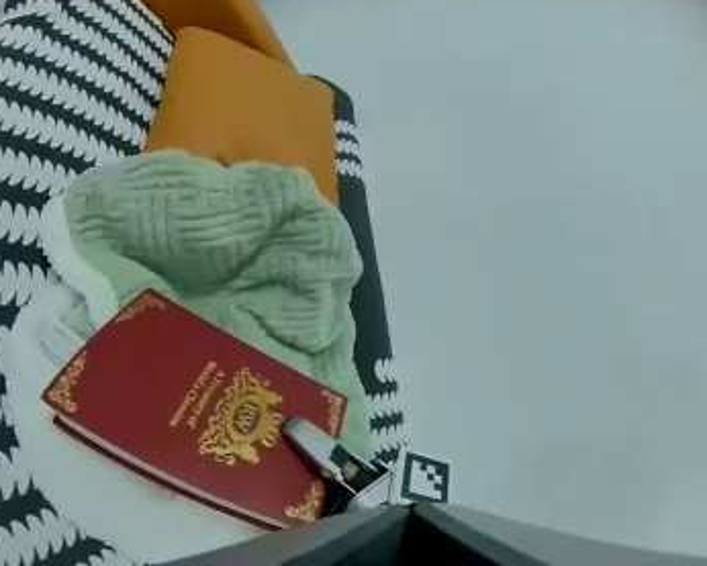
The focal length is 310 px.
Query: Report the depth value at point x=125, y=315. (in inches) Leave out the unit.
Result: 11.9
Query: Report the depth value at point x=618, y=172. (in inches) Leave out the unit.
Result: 23.6
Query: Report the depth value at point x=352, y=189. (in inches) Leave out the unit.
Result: 27.9
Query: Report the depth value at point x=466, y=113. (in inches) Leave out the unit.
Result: 30.0
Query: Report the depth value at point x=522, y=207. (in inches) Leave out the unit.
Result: 25.5
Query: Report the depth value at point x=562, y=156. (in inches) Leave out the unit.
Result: 25.7
